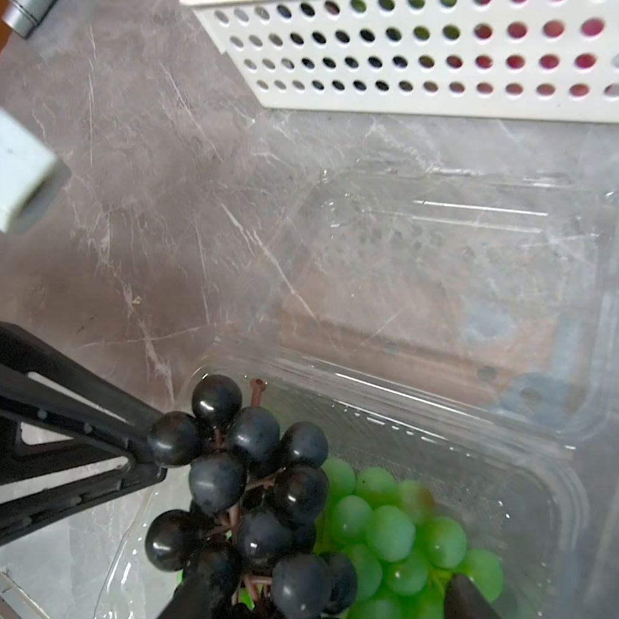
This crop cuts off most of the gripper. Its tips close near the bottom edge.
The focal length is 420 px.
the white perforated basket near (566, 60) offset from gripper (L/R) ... right: 11 cm
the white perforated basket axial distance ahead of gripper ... 17 cm
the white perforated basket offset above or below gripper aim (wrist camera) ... up: 12 cm
